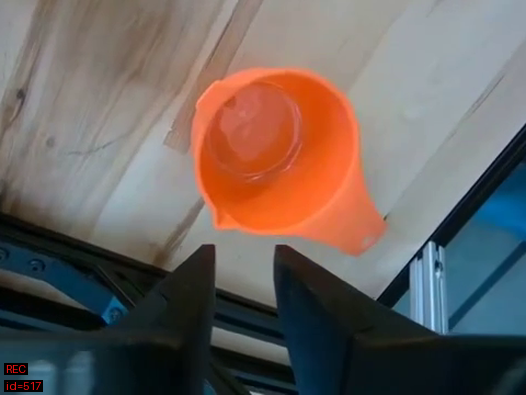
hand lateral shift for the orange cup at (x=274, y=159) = 2.7 cm right.
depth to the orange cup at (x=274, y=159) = 23.4 cm.
